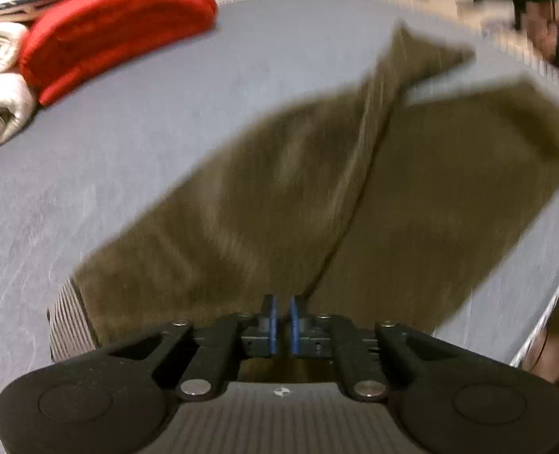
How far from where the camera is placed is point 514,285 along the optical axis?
0.673ft

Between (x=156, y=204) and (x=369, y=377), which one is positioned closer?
(x=369, y=377)

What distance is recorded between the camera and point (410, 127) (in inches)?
13.48

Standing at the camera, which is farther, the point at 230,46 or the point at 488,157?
the point at 230,46

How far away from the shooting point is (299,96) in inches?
16.52

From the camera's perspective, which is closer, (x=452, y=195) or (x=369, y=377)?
(x=369, y=377)

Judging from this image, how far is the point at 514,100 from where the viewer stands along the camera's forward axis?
15.30 inches

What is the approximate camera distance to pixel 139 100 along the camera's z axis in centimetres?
48.7

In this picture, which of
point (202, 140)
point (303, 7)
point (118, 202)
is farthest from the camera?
point (303, 7)

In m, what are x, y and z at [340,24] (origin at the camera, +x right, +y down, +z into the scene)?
(0.172, -0.579, 0.681)

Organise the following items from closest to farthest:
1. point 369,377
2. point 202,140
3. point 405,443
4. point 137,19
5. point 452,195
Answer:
point 405,443 < point 369,377 < point 452,195 < point 202,140 < point 137,19

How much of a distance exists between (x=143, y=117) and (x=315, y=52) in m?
0.368

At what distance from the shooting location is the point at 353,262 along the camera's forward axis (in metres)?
0.231

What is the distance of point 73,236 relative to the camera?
29.2 centimetres

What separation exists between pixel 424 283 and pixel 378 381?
0.188 meters

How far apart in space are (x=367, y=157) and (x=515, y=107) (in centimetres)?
37.4

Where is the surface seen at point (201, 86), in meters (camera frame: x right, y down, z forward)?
(-0.145, -0.260, 0.484)

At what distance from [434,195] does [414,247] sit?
74 millimetres

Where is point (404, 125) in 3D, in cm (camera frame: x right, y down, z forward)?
(16.3, -13.3, 34.4)

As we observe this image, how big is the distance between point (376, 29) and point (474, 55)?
0.284 meters

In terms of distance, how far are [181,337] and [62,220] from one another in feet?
1.133

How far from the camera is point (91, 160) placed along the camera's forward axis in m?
0.384

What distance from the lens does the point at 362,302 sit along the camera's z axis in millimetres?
206
